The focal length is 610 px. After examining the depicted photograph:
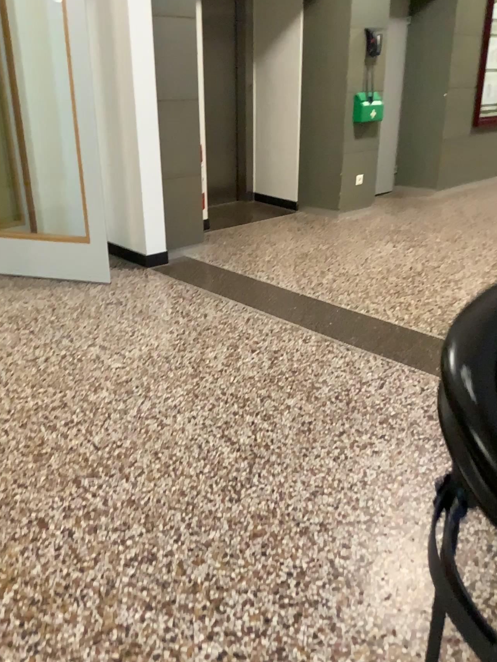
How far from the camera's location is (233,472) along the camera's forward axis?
2119 millimetres

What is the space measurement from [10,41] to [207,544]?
3437mm

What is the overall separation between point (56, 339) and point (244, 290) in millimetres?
1232

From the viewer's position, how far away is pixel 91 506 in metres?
1.95

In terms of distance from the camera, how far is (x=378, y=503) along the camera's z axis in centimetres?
195

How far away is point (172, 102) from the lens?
4.14 meters

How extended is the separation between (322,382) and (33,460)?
4.07 ft

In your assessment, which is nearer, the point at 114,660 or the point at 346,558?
the point at 114,660

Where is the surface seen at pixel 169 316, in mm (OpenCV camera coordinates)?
(-447, -84, 3471)

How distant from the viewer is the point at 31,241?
3998 millimetres

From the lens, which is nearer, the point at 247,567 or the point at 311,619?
the point at 311,619

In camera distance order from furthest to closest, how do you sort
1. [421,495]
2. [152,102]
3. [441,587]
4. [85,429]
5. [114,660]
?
[152,102] → [85,429] → [421,495] → [114,660] → [441,587]

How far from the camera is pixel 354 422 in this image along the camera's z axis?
2407 mm

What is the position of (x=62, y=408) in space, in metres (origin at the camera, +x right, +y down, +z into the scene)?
(-0.76, 0.32, 2.52)

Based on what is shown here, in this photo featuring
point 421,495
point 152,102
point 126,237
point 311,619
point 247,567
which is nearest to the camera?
point 311,619

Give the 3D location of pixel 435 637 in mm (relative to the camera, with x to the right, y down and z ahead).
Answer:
(227, 371, 746)

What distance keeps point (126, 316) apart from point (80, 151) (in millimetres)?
1051

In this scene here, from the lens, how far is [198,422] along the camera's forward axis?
2419mm

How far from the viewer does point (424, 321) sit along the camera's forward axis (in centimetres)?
332

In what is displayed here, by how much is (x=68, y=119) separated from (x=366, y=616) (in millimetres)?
3119

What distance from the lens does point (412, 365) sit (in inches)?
113

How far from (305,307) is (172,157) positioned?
60.9 inches

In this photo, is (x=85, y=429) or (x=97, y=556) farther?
(x=85, y=429)
